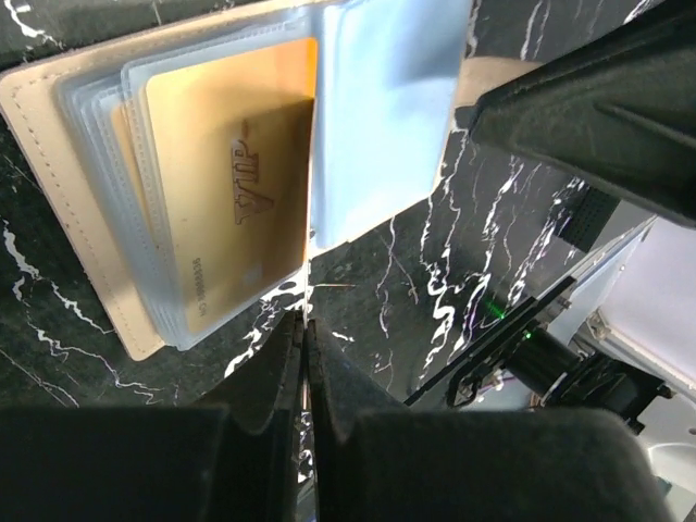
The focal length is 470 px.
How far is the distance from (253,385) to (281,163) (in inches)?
3.17

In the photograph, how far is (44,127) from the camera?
0.101 meters

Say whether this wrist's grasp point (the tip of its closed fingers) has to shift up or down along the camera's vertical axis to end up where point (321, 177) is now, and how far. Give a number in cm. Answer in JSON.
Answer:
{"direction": "up", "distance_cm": 5.0}

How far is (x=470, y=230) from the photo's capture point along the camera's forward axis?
30.3 centimetres

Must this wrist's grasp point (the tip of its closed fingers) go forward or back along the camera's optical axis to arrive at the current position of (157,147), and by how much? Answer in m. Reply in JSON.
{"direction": "back", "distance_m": 0.039}

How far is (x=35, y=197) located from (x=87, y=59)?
3.9 centimetres

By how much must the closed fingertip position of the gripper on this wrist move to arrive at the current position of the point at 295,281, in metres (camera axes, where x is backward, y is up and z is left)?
(-0.063, 0.010, 0.010)

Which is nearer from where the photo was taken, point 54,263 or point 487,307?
point 54,263

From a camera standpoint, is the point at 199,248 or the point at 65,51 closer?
the point at 65,51

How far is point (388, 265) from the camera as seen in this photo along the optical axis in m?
0.261

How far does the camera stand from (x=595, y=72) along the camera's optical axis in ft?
0.473

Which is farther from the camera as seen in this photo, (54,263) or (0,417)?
(54,263)

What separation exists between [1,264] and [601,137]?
0.184m

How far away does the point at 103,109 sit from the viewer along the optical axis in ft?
0.321

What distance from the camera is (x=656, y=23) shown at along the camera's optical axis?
0.141 m

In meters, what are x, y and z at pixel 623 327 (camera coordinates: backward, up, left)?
(-0.804, -0.111, -0.452)

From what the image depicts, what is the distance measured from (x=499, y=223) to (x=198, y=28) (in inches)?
10.18

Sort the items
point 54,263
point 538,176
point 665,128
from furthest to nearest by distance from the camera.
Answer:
point 538,176 → point 665,128 → point 54,263

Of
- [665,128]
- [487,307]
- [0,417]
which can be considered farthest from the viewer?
[487,307]

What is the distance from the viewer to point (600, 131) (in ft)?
0.516

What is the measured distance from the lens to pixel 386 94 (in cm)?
16.7

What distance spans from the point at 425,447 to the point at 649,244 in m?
0.779

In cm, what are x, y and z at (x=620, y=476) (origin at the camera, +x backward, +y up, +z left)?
(-3.2, -1.4, -1.8)

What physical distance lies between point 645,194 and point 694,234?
1.906 ft

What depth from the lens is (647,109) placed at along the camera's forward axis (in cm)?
14.9

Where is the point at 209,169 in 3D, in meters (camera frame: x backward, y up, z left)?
(-0.124, 0.025, 0.037)

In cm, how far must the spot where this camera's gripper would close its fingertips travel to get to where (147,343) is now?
5.9
